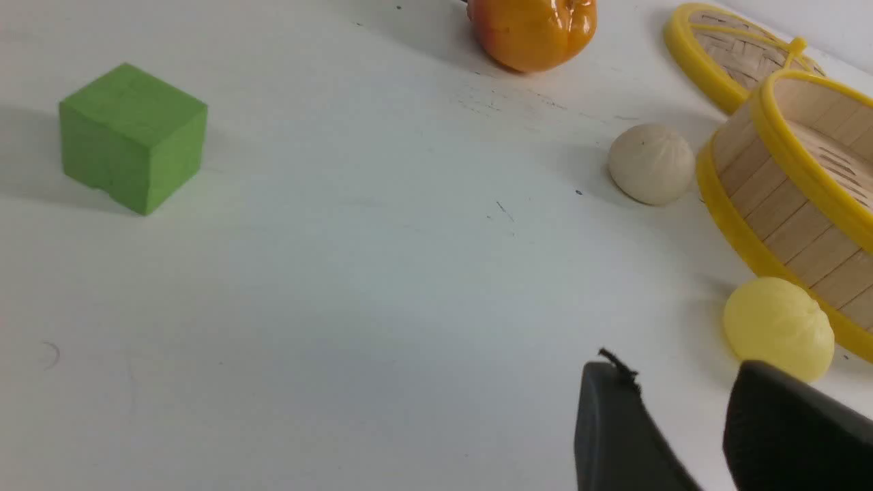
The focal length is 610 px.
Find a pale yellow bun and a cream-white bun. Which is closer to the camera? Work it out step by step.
Pale yellow bun: at (777, 328), depth: about 29.1 cm
Cream-white bun: at (650, 164), depth: about 35.4 cm
Comparison: 29.1 < 35.4
Closer to the camera: pale yellow bun
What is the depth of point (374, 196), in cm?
28.7
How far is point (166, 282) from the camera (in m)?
0.217
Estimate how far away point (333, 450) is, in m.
0.199
